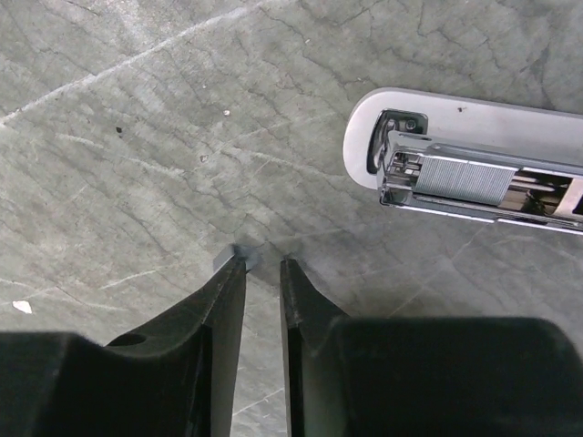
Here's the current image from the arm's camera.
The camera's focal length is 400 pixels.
pixel (x=397, y=48) camera depth (centimetres) ... 10.9
pixel (x=151, y=306) compared to pixel (x=342, y=337), nearer ... pixel (x=342, y=337)
sensor-to-pixel (x=109, y=94) distance (centimetres) ... 12.6
